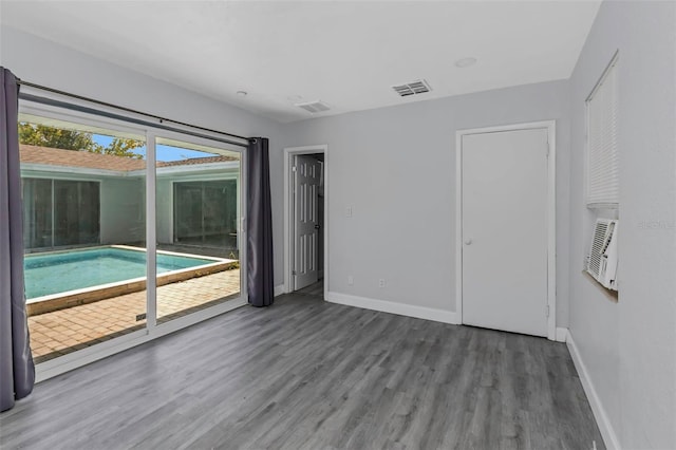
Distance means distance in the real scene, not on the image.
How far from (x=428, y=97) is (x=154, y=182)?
3124 mm

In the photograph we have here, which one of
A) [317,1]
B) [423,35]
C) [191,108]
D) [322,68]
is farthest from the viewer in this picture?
[191,108]

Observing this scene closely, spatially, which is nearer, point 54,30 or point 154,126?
point 54,30

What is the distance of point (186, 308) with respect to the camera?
3758mm

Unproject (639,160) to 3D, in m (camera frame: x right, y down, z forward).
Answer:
(1.28, -0.28, 1.38)

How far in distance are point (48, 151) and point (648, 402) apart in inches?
156

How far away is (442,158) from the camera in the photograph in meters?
3.76

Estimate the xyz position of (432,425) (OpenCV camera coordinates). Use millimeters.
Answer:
(582, 1233, 1996)

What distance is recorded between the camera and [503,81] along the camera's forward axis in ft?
10.8

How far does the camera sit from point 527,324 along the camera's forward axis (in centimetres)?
336

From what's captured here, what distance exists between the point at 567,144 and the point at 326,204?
2834 millimetres

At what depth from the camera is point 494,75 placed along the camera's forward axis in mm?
3127

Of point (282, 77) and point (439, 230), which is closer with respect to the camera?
point (282, 77)

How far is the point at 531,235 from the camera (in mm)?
3328

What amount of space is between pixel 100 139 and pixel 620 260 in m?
3.88

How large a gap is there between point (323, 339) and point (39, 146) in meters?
2.92

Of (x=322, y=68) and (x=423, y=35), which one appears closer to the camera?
(x=423, y=35)

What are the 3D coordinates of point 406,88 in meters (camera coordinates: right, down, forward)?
(0.73, -1.47, 3.49)

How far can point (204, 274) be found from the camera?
423cm

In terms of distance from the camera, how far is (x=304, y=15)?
2.15 metres

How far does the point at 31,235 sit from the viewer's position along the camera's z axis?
249cm

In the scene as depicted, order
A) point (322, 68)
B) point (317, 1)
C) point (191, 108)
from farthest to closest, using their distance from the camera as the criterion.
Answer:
point (191, 108)
point (322, 68)
point (317, 1)

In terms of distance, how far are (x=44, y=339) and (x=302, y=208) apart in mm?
3394
